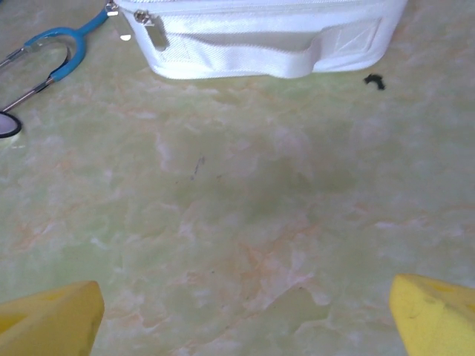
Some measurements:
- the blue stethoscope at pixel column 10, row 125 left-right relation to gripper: left
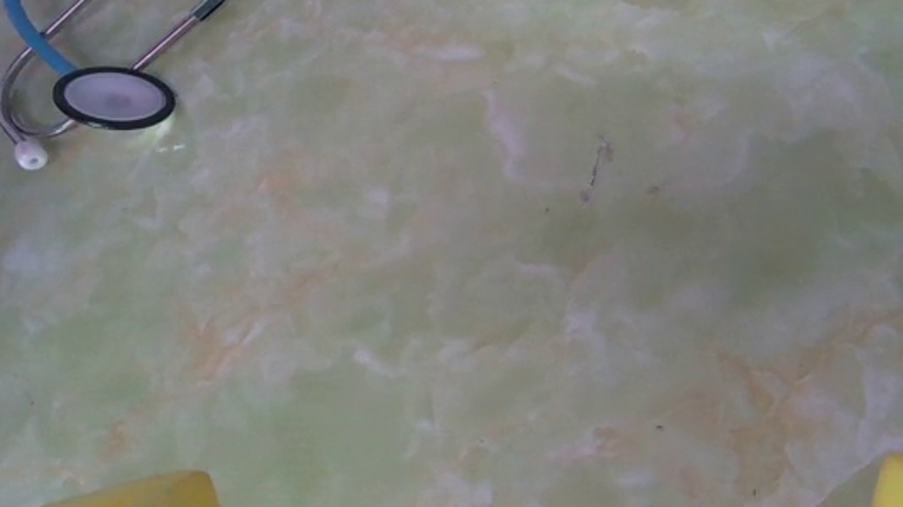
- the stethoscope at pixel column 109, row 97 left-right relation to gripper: left
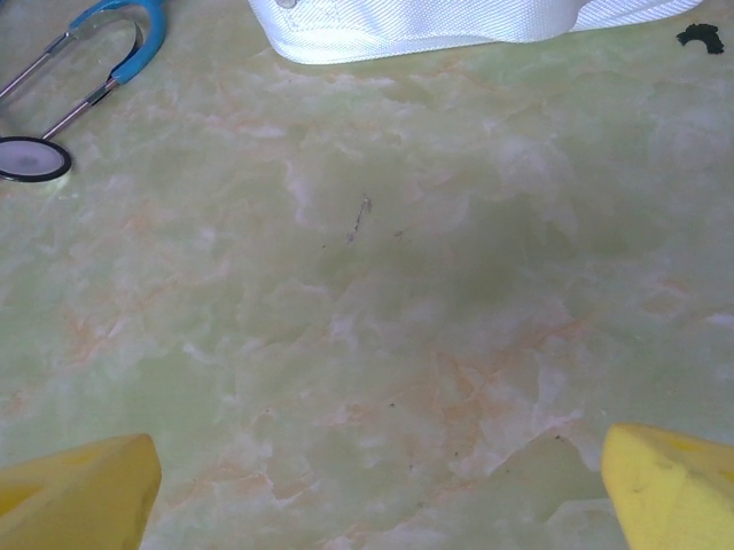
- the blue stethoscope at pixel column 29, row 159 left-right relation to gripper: left
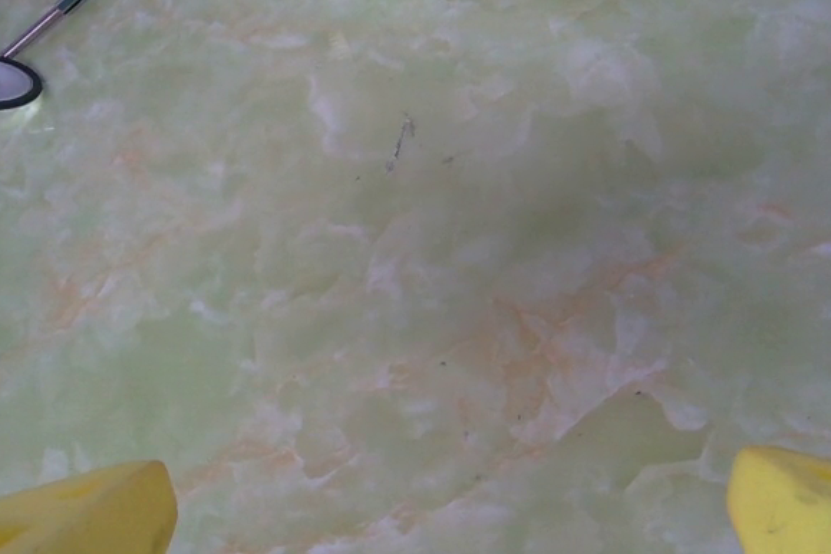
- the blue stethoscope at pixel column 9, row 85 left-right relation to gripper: left
